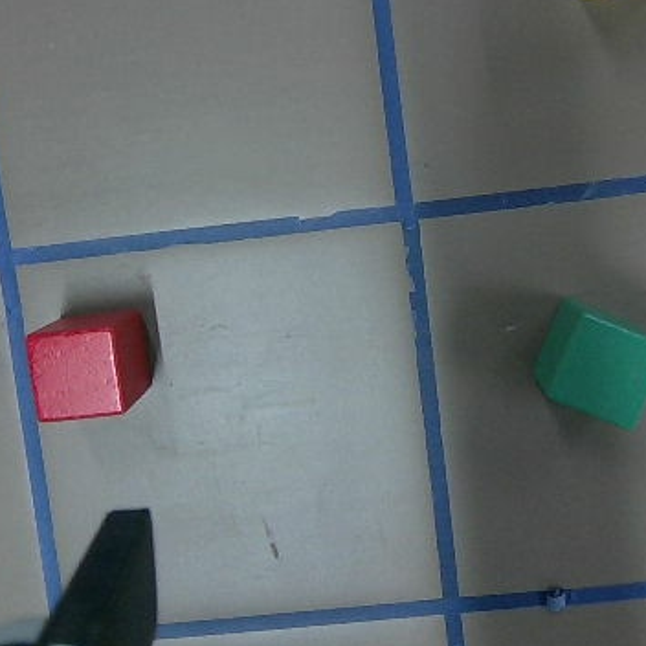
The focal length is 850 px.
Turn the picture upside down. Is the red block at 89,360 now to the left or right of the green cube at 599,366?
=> right
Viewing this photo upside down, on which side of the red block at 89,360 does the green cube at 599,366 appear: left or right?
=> left
